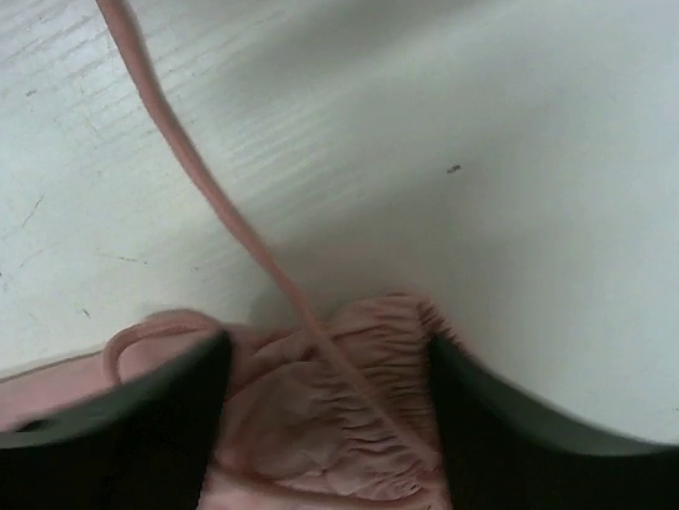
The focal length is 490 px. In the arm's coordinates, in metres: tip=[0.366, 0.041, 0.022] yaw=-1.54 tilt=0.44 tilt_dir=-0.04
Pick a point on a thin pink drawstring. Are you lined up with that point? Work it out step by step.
Thin pink drawstring: at (117, 16)
Going straight down, the gripper lands at: (326, 339)
Gap right in the image ~ -0.050 m
Gap up in the image ~ 0.089 m
Image right, in the arm's axes = (cos(yaw), sin(yaw)) = (cos(-1.54), sin(-1.54)) = (0.031, -1.000)
Image up, in the arm's axes = (-sin(yaw), cos(yaw)) = (1.000, 0.031)
Move = gap right * image right + gap up * image up = -0.050 * (0.031, -1.000) + 0.089 * (1.000, 0.031) = (0.087, 0.053) m
New position = tip + move = (0.366, 0.041) + (0.087, 0.053) = (0.453, 0.094) m
Length of the move = sqrt(0.087**2 + 0.053**2) = 0.102 m
Lined up (within 0.02 m)? 0.102 >= 0.02, so no
